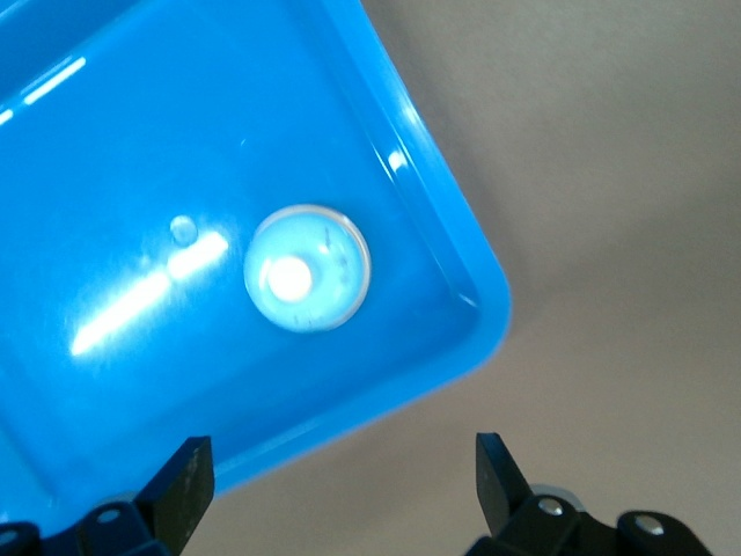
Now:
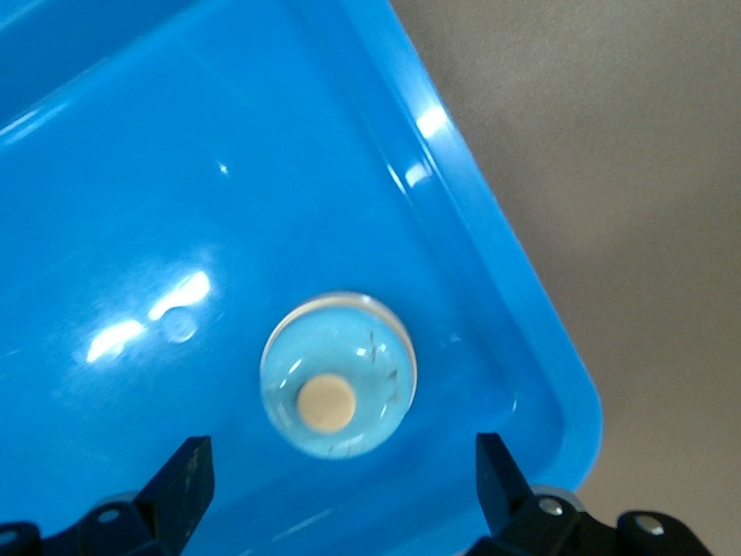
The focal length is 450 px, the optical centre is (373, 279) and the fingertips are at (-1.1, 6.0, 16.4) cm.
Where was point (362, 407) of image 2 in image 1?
[321, 285]
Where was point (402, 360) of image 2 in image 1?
[352, 252]
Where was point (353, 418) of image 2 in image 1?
[313, 293]
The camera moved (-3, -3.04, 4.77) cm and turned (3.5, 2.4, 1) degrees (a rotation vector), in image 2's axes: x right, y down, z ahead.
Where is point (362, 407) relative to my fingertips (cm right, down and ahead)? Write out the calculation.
Same point in image 1: (321, 285)
Lens distortion: small
With the camera's turn undone = (321, 285) rotated by (-3.5, -2.4, -1) degrees = (302, 314)
Parallax in y = 314 - 407 = -93 px
Pixels from centre = 314 - 279 = 35 px
Depth = (focal length · move down - pixels from centre · move ahead) / parallax = (450 · (-3.04) - 35 · 4.77) / (-93) = (-1368 - 166.95) / (-93) = -1534.95 / (-93) = 16.5 cm
Right of the camera = (x - centre x) · depth / focal length = (362 - 373) · 16.5 / 450 = -0.4 cm
Down from the camera = (y - centre y) · depth / focal length = (407 - 279) · 16.5 / 450 = 4.7 cm
From the fingertips = (right, down, depth) - fingertips = (-0.4, 4.7, 16.5) - (-1.1, 6.0, 16.4) = (0.7, -1.3, 0.1) cm
Between the fingers? maybe
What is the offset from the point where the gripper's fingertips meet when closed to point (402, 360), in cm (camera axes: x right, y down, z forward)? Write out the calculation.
Same point in image 1: (352, 252)
Lens distortion: small
With the camera's turn undone = (352, 252) rotated by (-3.5, -2.4, -1) degrees = (333, 280)
Parallax in y = 280 - 360 = -80 px
Pixels from centre = 280 - 279 = 1 px
Depth = (focal length · move down - pixels from centre · move ahead) / parallax = (450 · (-3.04) - 1 · 4.77) / (-80) = (-1368 - 4.77) / (-80) = -1372.77 / (-80) = 17.2 cm
Right of the camera = (x - centre x) · depth / focal length = (402 - 373) · 17.2 / 450 = 1.1 cm
Down from the camera = (y - centre y) · depth / focal length = (360 - 279) · 17.2 / 450 = 3.1 cm
From the fingertips = (right, down, depth) - fingertips = (1.1, 3.1, 17.2) - (-1.1, 6.0, 16.4) = (2.2, -2.9, 0.8) cm
Between the fingers? no
